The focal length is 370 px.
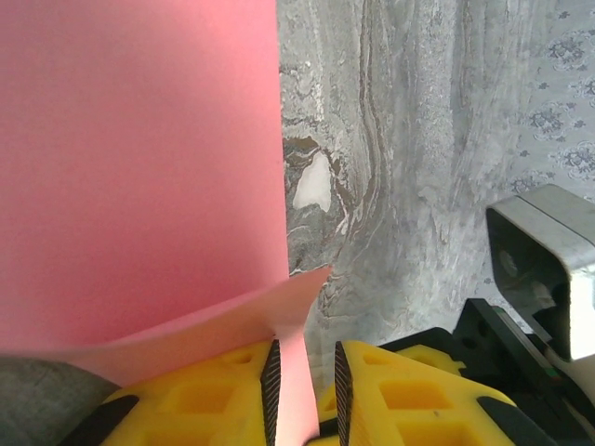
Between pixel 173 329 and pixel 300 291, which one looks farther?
pixel 300 291

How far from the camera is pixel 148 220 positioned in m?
0.068

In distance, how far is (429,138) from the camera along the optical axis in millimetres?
192

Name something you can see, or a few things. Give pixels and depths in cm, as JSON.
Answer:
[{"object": "paper plane", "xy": [140, 167], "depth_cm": 6.5}]

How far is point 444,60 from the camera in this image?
7.13 inches

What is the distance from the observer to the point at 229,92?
7.6cm

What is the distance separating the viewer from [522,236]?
0.108 m

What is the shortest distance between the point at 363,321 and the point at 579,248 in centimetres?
10.4

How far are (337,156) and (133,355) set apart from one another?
0.080 m

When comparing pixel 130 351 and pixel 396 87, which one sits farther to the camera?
pixel 396 87

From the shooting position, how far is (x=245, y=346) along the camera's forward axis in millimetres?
85

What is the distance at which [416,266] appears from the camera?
0.240 metres

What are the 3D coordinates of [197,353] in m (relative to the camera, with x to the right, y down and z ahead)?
(-0.023, 0.029, 0.080)

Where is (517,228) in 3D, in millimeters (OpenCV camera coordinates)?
(65, 1, 110)

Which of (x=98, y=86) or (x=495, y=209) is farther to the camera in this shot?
(x=495, y=209)

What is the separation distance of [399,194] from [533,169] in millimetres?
558

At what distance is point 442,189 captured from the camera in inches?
9.58

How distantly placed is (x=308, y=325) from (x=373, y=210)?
5.5 cm
